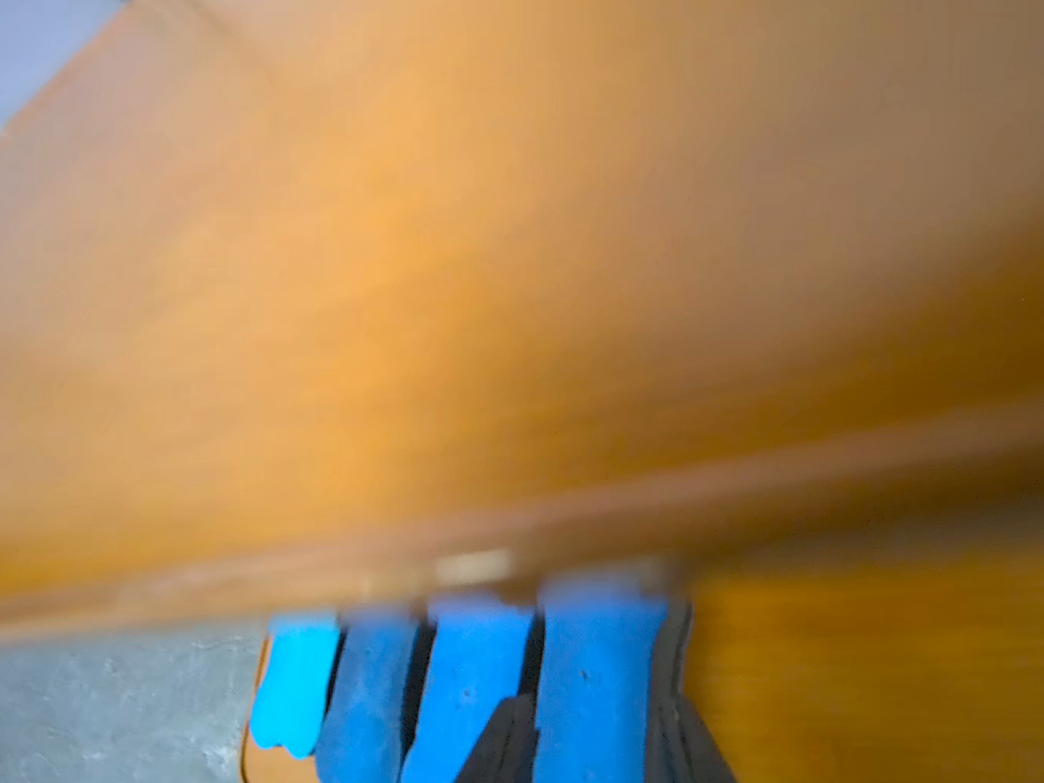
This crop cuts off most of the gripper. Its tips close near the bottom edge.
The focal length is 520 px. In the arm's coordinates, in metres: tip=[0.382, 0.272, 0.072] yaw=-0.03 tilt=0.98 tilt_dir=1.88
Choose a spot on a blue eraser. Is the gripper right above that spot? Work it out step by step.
Blue eraser: at (593, 747)
Going straight down, the gripper lands at: (652, 724)
Error right in the picture ≈ -0.014 m
Error up in the picture ≈ -0.004 m
Picture right, in the arm's axes = (cos(yaw), sin(yaw)) = (cos(-0.03), sin(-0.03)) = (1.000, -0.030)
Picture up, in the arm's axes = (-sin(yaw), cos(yaw)) = (0.030, 1.000)
Move = error right × picture right + error up × picture up = -0.014 × (1.000, -0.030) + (-0.004) × (0.030, 1.000) = (-0.014, -0.004) m
Goal = tip + move = (0.382, 0.272) + (-0.014, -0.004) = (0.368, 0.268) m
Distance to move = √((-0.014)² + (-0.004)²) = 0.015 m
Lined up (within 0.02 m)? 0.015 < 0.02, so yes
